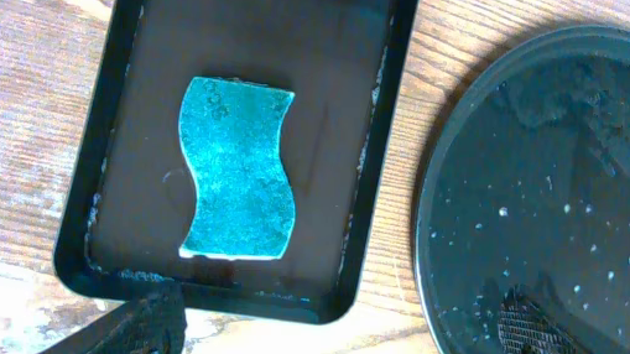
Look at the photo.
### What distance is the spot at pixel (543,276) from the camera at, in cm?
34

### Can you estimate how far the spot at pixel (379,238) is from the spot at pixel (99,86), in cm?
22

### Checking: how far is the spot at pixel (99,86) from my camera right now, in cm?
25

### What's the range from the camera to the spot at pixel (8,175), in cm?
27

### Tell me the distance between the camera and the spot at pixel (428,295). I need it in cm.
31

